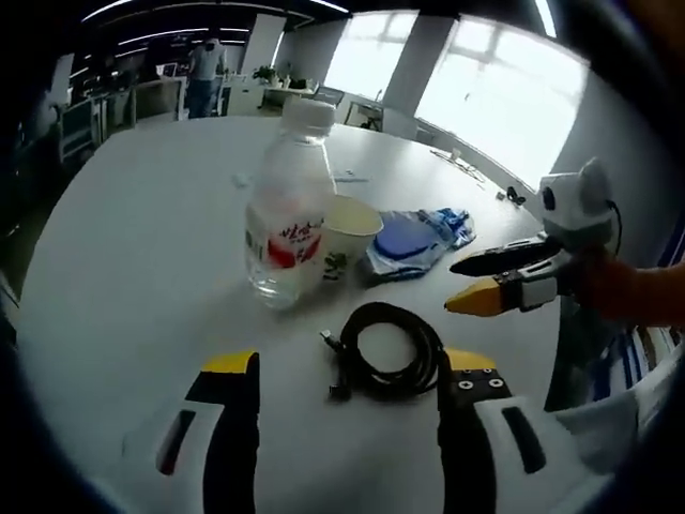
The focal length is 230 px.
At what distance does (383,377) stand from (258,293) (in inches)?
5.27

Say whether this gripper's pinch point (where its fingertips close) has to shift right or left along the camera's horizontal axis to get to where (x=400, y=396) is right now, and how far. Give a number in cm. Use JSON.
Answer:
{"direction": "right", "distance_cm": 5.0}

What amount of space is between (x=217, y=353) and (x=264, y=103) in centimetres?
607.4

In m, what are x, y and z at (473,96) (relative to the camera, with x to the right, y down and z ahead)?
(1.385, -1.750, 1.756)

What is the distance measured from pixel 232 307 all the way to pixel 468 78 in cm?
295.2

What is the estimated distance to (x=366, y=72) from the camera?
9.008 feet

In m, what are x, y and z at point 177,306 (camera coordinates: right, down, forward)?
(-0.161, 0.049, 0.162)

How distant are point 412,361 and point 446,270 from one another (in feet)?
0.636

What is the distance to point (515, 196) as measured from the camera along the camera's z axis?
126.1cm

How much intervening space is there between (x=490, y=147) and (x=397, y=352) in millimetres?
2492

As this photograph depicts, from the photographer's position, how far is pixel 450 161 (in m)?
1.273

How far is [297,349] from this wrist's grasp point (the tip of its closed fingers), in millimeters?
77

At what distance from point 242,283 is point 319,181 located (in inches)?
5.44

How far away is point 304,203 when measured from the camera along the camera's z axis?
132 millimetres

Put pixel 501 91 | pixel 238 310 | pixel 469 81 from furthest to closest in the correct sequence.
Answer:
pixel 469 81
pixel 501 91
pixel 238 310

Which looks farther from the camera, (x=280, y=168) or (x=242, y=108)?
(x=242, y=108)

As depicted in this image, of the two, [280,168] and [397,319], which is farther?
[397,319]

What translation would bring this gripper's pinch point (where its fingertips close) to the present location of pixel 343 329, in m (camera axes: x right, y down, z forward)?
(-0.003, 0.021, 0.084)

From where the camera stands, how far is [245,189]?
1.091ft

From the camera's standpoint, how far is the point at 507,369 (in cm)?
22.1

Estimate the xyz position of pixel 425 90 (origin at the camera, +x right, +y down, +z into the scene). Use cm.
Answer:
(95.3, -203.9, 213.8)

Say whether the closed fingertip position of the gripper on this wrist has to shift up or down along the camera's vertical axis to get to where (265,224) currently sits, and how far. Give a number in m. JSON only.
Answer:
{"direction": "up", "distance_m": 0.070}

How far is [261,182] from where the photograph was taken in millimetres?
129

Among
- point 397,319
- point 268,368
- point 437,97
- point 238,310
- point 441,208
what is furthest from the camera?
point 437,97

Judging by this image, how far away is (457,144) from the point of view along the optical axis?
2079mm

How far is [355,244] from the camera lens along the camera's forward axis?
200 mm

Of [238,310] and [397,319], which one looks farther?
[397,319]
